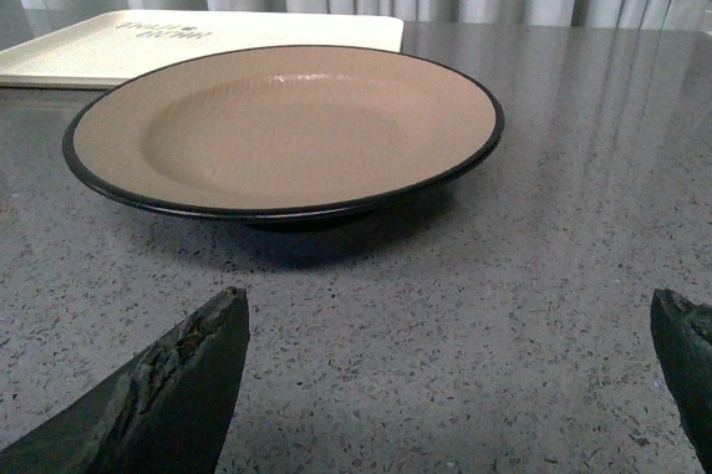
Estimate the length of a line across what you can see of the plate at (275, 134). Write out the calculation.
Physical size ~ 20.2 cm
Opposite edges: (63, 144), (502, 126)
Apparent size = sqrt((502 - 63)**2 + (144 - 126)**2) = 439 px
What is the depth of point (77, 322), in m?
0.194
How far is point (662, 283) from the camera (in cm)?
22.0
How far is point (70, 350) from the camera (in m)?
0.182
